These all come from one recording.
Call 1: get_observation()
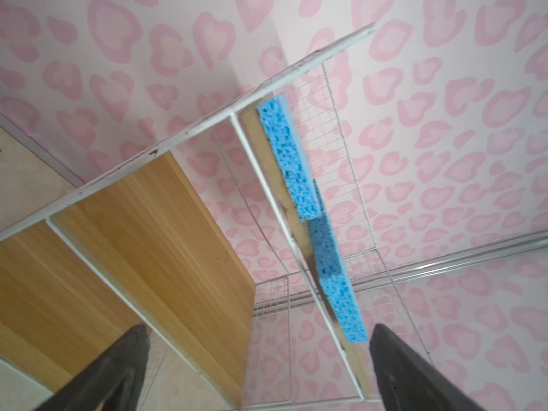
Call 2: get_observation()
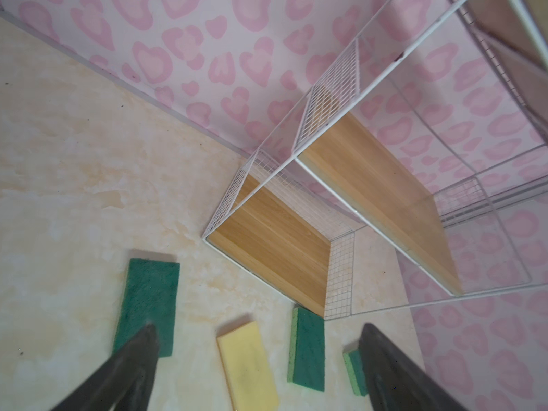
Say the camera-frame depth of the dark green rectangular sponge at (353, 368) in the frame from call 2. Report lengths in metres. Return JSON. {"estimate_m": 0.477}
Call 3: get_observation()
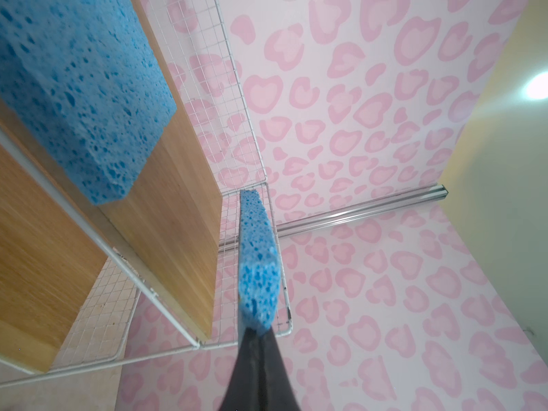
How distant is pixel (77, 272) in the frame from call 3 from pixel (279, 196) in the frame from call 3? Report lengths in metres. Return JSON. {"estimate_m": 0.457}
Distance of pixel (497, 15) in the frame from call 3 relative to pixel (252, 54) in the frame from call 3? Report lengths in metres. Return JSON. {"estimate_m": 0.394}
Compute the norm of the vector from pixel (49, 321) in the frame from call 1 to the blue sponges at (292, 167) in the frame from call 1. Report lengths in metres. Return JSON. {"estimate_m": 0.422}
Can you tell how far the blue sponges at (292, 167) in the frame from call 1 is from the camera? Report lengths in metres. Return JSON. {"estimate_m": 0.142}
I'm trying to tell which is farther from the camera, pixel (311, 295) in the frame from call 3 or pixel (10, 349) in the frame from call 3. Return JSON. {"estimate": "pixel (311, 295) in the frame from call 3"}
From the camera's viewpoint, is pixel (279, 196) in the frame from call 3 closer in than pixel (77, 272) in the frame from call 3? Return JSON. {"estimate": false}
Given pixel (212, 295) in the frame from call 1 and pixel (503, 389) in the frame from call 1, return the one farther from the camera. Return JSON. {"estimate": "pixel (503, 389) in the frame from call 1"}
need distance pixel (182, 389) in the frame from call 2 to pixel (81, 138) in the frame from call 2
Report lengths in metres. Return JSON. {"estimate_m": 0.379}
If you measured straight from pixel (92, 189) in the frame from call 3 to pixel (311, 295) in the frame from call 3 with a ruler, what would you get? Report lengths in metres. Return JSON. {"estimate_m": 0.613}
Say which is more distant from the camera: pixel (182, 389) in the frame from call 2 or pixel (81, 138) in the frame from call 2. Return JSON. {"estimate": "pixel (81, 138) in the frame from call 2"}
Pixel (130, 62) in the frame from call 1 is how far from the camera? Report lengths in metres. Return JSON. {"estimate_m": 0.333}
